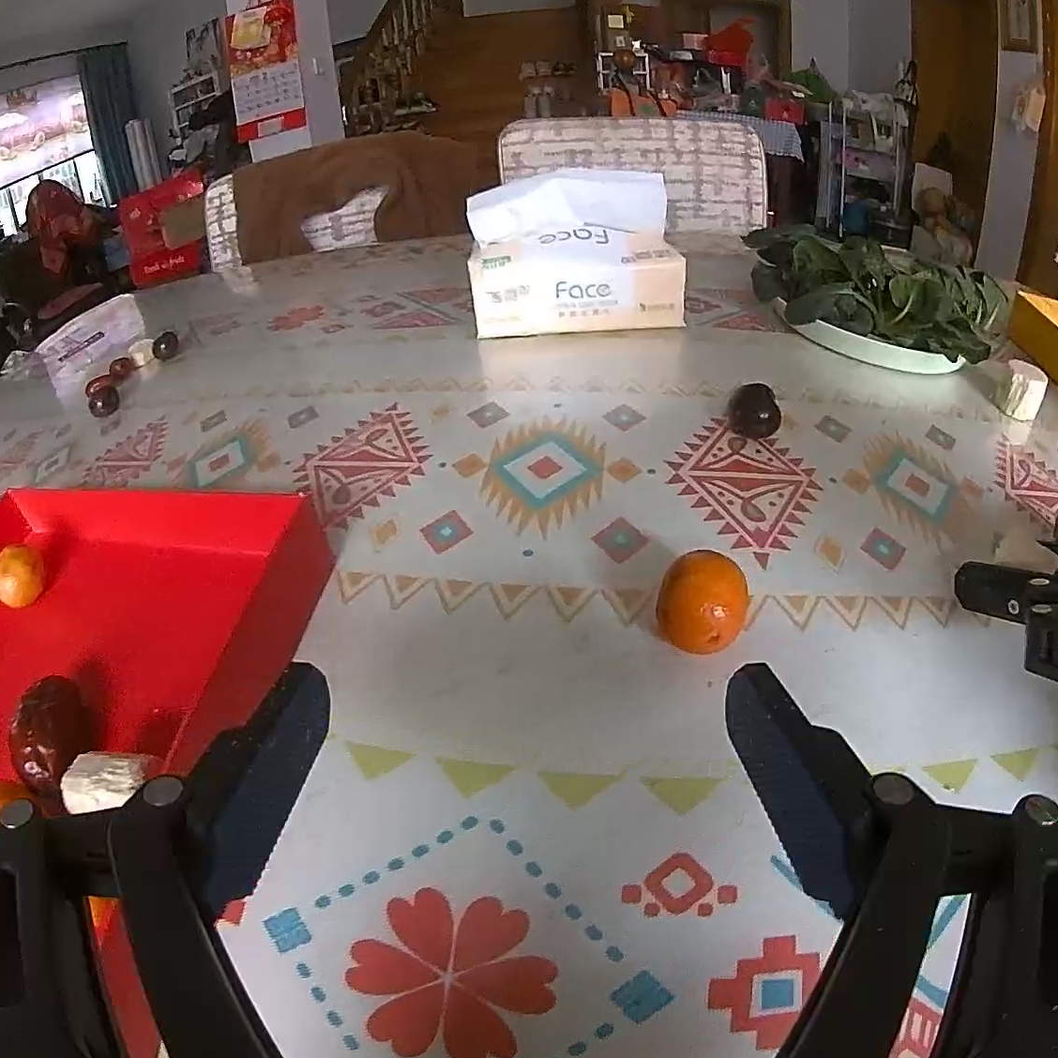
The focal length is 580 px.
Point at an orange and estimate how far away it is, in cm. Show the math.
Position in the image: (706, 597)
Endpoints: (690, 653), (715, 553)
Size in pixels = sqrt((715 - 690)**2 + (653 - 553)**2) = 103 px
Real size ~ 3.1 cm
Depth = focal length * real size / size in pixels = 580 * 3.1 / 103 = 17.5 cm
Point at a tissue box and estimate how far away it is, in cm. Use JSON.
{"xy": [576, 279], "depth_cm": 32.8}
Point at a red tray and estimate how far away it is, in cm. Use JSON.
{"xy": [174, 606], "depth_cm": 20.3}
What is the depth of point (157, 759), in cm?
13.6
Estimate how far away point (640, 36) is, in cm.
204.8
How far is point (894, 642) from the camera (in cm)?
16.9
